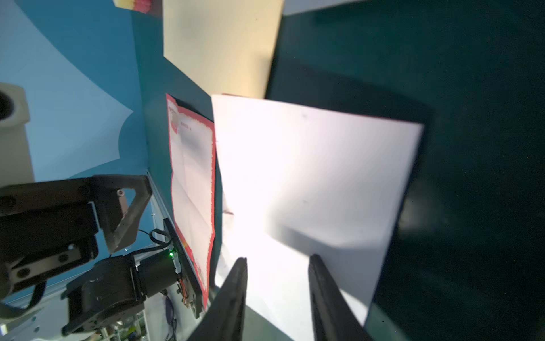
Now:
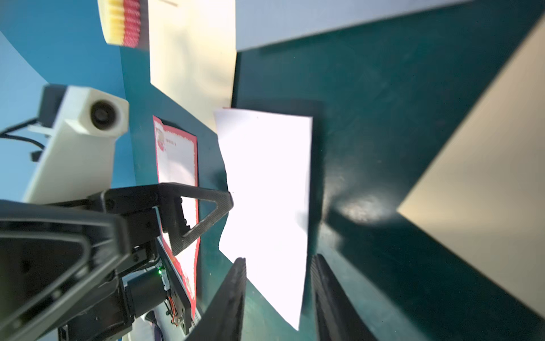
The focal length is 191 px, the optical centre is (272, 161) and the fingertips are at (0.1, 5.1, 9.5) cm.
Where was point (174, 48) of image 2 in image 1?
[191, 13]
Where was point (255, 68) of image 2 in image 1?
[308, 40]
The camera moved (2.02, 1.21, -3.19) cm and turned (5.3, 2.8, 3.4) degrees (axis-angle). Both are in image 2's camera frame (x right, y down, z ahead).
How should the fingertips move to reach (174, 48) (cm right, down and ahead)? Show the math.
Match in image 1: (191, 13)
Lens distortion: small
Without the rotation = (191, 13) rotated by (-5.3, -2.8, -3.4) degrees = (177, 42)
Disparity in y = 42 − 48 = -6 px, too small to triangulate
Estimated depth ≈ 21.4 cm
Right of the camera ≈ -11.0 cm
Down from the camera ≈ -11.7 cm
From the fingertips = (right, down, depth) − fingertips = (-11.0, -11.7, 21.4) − (0.1, 5.1, 9.5) = (-11.1, -16.8, 11.9) cm
Between the fingers? no
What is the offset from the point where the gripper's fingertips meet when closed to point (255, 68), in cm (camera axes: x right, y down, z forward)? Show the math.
Match in image 1: (308, 40)
Lens distortion: small
Without the rotation = (308, 40) rotated by (-5.3, -2.8, -3.4) degrees = (291, 63)
Disparity in x = 291 − 255 = 36 px
Pixels from centre = 291 − 272 = 19 px
Depth = (focal length × move right − pixels from centre × move ahead) / disparity = (191 × 2.02 − 19 × (-3.19)) / 36 = (385.82 − (-60.61)) / 36 = 446.43 / 36 = 12.4 cm
Right of the camera ≈ -1.1 cm
Down from the camera ≈ -5.6 cm
From the fingertips = (right, down, depth) − fingertips = (-1.1, -5.6, 12.4) − (0.1, 5.1, 9.5) = (-1.2, -10.7, 2.9) cm
Between the fingers? no
